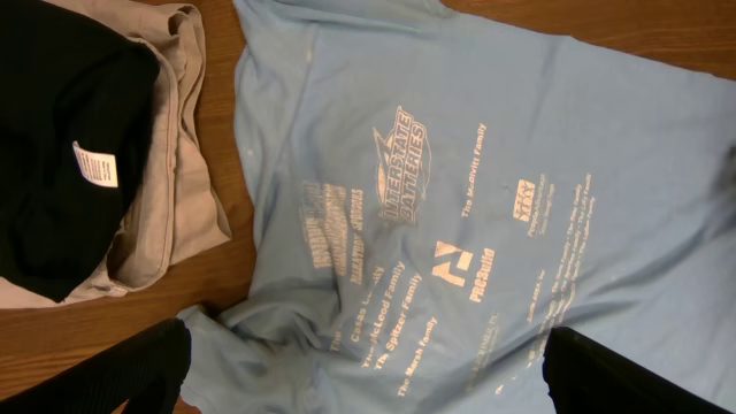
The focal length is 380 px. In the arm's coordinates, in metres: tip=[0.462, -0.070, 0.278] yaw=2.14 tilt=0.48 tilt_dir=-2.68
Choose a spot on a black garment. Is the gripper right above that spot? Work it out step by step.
Black garment: at (77, 73)
Going straight down, the gripper lands at: (352, 245)
Error right in the image: about -0.207 m
Error up in the image: about 0.133 m
Image right, in the arm's axes = (cos(yaw), sin(yaw)) = (cos(2.14), sin(2.14)) = (-0.539, 0.842)
Image up, in the arm's axes = (-sin(yaw), cos(yaw)) = (-0.842, -0.539)
Move = error right * image right + error up * image up = -0.207 * (-0.539, 0.842) + 0.133 * (-0.842, -0.539) = (0.000, -0.246) m
Target = tip + move = (0.462, -0.070) + (0.000, -0.246) = (0.462, -0.316) m
Distance to move = sqrt(0.000^2 + (-0.246)^2) = 0.246 m
Lined up (within 0.02 m)? 0.246 >= 0.02, so no
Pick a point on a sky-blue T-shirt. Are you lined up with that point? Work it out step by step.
Sky-blue T-shirt: at (487, 160)
Going straight down, the gripper lands at: (352, 245)
Error right in the image: about 0.138 m
Error up in the image: about 0.090 m
Image right, in the arm's axes = (cos(yaw), sin(yaw)) = (cos(2.14), sin(2.14)) = (-0.539, 0.842)
Image up, in the arm's axes = (-sin(yaw), cos(yaw)) = (-0.842, -0.539)
Move = error right * image right + error up * image up = 0.138 * (-0.539, 0.842) + 0.090 * (-0.842, -0.539) = (-0.150, 0.068) m
Target = tip + move = (0.462, -0.070) + (-0.150, 0.068) = (0.312, -0.002) m
Distance to move = sqrt((-0.150)^2 + 0.068^2) = 0.165 m
Lined up (within 0.02 m)? 0.165 >= 0.02, so no
